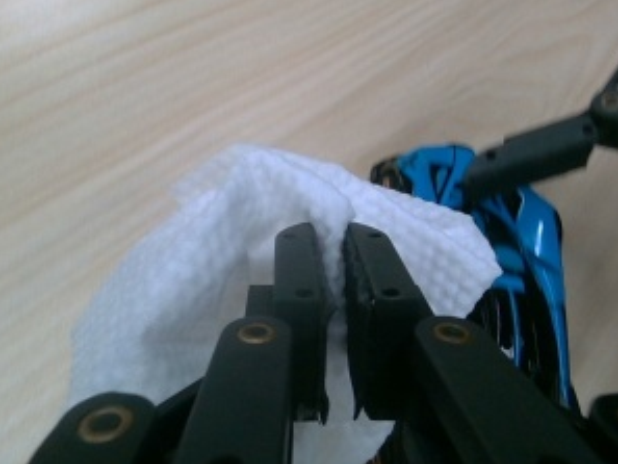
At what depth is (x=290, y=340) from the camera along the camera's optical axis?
62 millimetres

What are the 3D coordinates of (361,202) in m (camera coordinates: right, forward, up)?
(0.011, 0.098, 0.006)

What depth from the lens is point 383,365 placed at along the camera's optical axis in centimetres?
7.0

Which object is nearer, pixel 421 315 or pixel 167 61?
pixel 421 315

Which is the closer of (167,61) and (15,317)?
(15,317)

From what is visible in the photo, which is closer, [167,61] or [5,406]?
[5,406]

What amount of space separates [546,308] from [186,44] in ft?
0.54

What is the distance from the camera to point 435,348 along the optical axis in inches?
2.42

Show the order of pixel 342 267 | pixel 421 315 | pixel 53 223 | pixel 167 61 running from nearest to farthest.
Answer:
pixel 421 315, pixel 342 267, pixel 53 223, pixel 167 61

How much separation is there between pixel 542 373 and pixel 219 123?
5.37 inches

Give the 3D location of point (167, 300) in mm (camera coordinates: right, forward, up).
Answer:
(-28, 87, -13)

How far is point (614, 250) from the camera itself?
206 millimetres

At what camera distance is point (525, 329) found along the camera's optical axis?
0.14 metres

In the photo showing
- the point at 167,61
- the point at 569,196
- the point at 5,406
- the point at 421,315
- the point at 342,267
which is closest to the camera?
the point at 421,315

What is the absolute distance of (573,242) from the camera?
0.20 metres

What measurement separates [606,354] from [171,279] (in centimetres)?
17.9

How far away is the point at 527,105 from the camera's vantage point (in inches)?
8.82

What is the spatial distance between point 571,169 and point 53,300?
0.551 feet

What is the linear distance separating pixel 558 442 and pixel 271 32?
7.37 inches

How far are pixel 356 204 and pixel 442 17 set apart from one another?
0.18 meters

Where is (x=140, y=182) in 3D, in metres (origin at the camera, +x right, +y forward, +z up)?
(-0.059, 0.154, 0.017)

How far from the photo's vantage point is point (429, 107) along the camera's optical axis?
0.20 m

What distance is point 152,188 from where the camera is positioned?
0.15m
